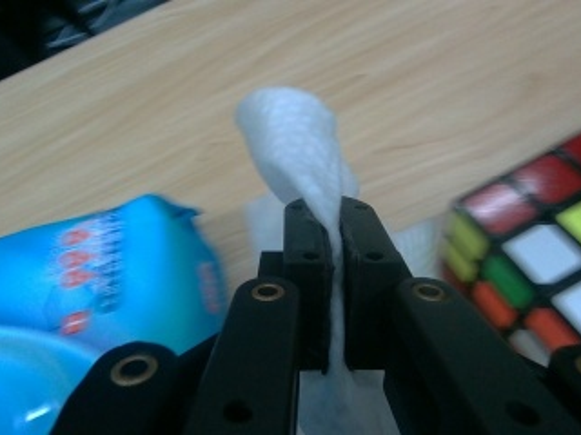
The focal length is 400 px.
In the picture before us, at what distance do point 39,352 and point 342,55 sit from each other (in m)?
0.229

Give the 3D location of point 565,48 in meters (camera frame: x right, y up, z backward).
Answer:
(0.152, 0.094, -0.217)

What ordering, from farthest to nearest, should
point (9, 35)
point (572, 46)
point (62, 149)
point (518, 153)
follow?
1. point (9, 35)
2. point (62, 149)
3. point (572, 46)
4. point (518, 153)

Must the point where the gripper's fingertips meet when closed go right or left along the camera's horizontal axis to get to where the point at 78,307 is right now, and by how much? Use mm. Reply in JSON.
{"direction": "left", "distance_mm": 76}

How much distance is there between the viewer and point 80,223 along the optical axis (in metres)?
0.138

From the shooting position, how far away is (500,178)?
0.407 feet

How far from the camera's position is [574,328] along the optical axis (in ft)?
0.319

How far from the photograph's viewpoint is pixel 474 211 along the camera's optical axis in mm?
121

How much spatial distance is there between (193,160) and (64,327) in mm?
136

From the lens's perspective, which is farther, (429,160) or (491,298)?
(429,160)

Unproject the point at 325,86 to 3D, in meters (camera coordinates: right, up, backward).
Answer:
(0.022, 0.082, -0.244)

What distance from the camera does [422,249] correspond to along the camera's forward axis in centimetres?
17.4

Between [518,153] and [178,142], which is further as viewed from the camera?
[178,142]

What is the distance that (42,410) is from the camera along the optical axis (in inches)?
4.16

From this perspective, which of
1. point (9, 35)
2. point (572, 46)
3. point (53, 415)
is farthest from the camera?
point (9, 35)

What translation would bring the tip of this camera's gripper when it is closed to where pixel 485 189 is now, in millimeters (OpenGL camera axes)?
(52, 16, -10)

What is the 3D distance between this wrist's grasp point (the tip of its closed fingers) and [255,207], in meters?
0.100

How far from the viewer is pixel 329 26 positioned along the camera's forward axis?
274 millimetres

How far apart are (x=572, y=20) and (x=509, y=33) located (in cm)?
3.4

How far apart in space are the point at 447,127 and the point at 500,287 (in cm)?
11.3

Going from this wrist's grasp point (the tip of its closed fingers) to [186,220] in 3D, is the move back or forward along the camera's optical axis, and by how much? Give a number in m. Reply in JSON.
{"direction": "forward", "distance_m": 0.062}

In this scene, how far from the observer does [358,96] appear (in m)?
0.233

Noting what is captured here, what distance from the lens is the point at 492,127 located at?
20.1 centimetres

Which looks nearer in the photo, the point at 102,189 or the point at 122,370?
the point at 122,370

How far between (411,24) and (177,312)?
23.4cm

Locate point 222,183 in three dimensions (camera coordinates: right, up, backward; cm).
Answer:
(-3.8, 1.9, -22.3)

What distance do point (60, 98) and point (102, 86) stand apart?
0.036 m
